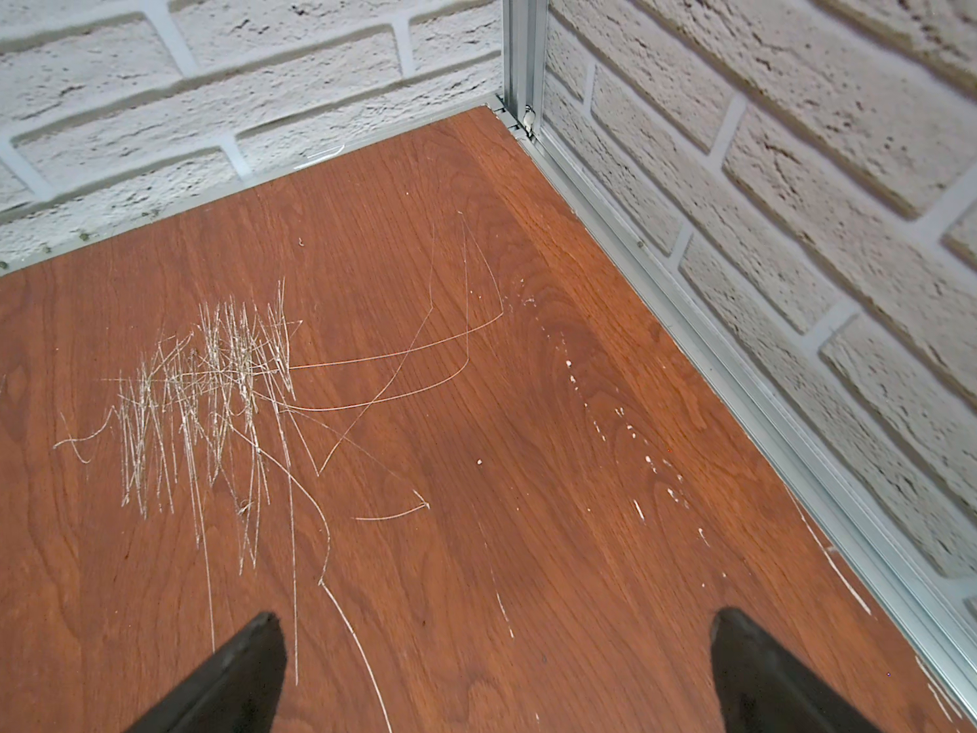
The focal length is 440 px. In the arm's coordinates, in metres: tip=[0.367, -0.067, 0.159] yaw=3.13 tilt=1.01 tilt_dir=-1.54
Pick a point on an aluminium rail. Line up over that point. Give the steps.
Aluminium rail: at (745, 402)
Going straight down, the gripper lands at: (524, 659)
Error right in the image ~ 0.150 m
Error up in the image ~ 0.142 m
Image right, in the arm's axes = (cos(yaw), sin(yaw)) = (cos(3.13), sin(3.13)) = (-1.000, 0.012)
Image up, in the arm's axes = (-sin(yaw), cos(yaw)) = (-0.012, -1.000)
Move = error right * image right + error up * image up = 0.150 * (-1.000, 0.012) + 0.142 * (-0.012, -1.000) = (-0.152, -0.140) m
Target = tip + move = (0.367, -0.067) + (-0.152, -0.140) = (0.215, -0.207) m
Length of the move = sqrt((-0.152)**2 + (-0.140)**2) = 0.207 m
Already lined up (within 0.02 m)? 0.207 >= 0.02, so no
